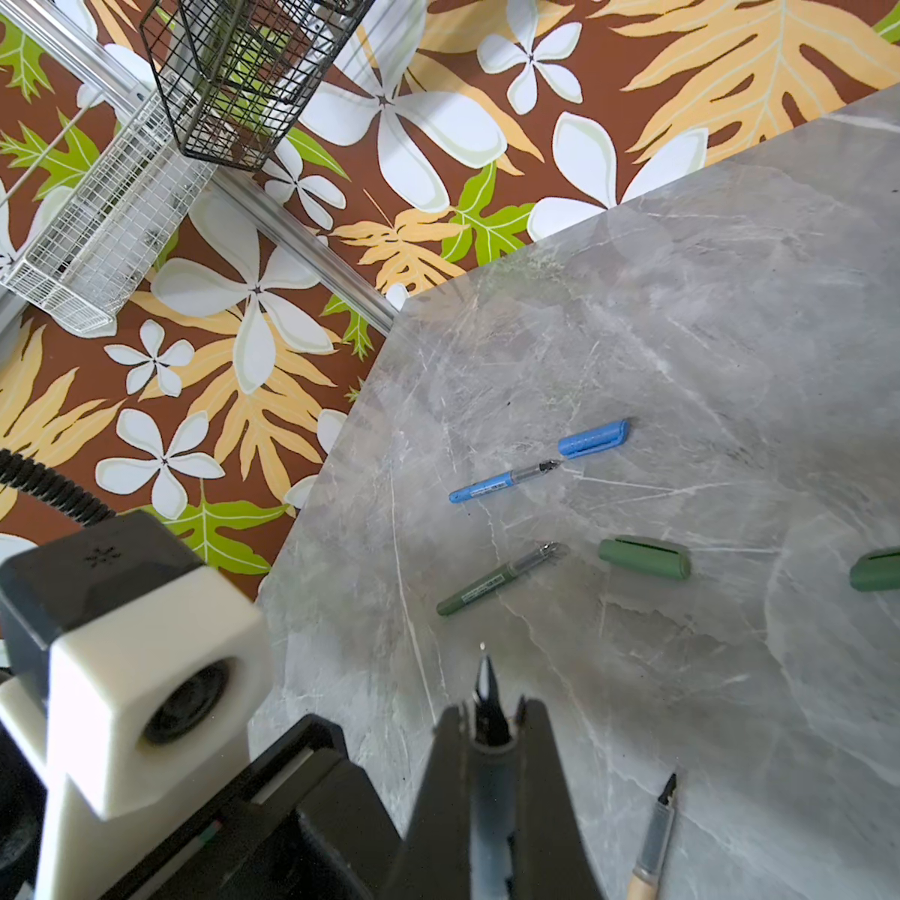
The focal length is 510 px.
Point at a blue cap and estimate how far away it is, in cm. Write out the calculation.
Location: (593, 439)
Edge pixels: (559, 452), (630, 429)
Apparent span = √((630 - 559)² + (452 - 429)²) = 75 px
Physical span ≈ 5.8 cm
Distance from the camera = focal length · physical span / apparent span = 510 · 5.8 / 75 = 39.4 cm
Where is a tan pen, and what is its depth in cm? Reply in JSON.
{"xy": [652, 841], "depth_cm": 23.8}
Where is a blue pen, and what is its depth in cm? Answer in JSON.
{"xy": [501, 482], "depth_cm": 43.6}
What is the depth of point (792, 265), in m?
0.341
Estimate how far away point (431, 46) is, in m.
0.468
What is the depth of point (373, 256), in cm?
79.0
